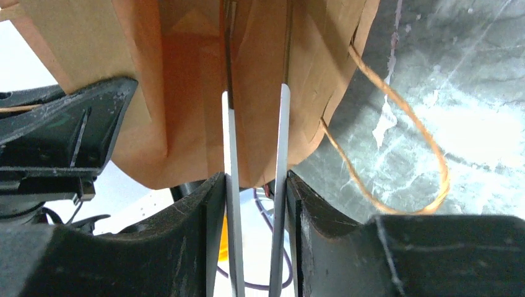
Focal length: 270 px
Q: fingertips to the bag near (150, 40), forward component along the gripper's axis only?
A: Estimated 0.113 m.
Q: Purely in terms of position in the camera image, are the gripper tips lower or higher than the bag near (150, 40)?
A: In the camera image, the gripper tips appear lower than the bag near (150, 40).
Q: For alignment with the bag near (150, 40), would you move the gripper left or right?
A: Confirmed: left.
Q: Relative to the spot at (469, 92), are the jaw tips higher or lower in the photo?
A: The jaw tips are lower in the photo.
